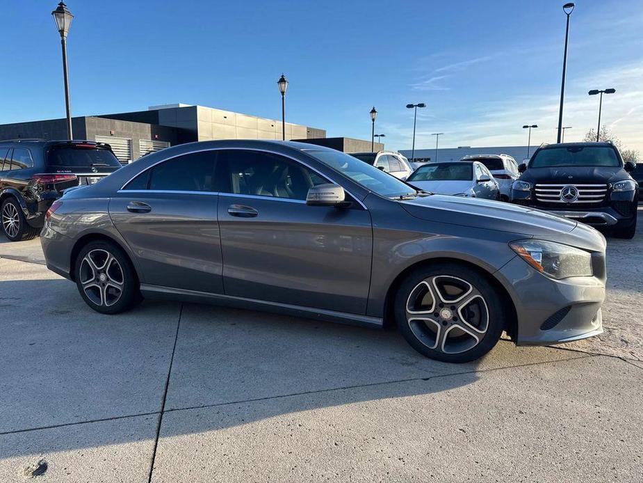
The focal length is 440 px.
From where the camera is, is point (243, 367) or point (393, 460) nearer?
point (393, 460)

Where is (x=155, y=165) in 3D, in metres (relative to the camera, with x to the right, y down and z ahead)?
(-1.59, -0.73, 4.24)

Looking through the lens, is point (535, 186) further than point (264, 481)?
Yes

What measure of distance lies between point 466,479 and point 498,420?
591 millimetres

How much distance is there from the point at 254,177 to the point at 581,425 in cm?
291

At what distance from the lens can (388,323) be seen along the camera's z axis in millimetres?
3486

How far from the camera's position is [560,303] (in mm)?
2973

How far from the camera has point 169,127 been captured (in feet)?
107

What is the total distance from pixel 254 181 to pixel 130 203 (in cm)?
130

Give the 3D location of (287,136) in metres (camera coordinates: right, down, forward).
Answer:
(-3.16, -9.78, 41.06)

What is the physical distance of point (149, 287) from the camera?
13.8 feet

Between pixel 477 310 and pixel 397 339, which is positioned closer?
pixel 477 310

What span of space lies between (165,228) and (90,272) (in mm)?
1077

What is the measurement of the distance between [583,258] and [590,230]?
53cm

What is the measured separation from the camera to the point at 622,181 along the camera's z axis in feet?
25.4

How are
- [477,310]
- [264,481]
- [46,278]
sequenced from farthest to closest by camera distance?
[46,278] → [477,310] → [264,481]

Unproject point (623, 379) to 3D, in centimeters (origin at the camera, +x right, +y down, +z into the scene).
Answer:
(210, 96, 307)

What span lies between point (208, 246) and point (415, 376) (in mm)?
2030

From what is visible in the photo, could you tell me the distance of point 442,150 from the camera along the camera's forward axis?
7238 centimetres

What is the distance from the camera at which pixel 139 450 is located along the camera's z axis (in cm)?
234

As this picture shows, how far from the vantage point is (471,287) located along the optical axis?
10.2 ft

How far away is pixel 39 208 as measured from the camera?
315 inches

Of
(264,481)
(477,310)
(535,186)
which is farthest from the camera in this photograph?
(535,186)
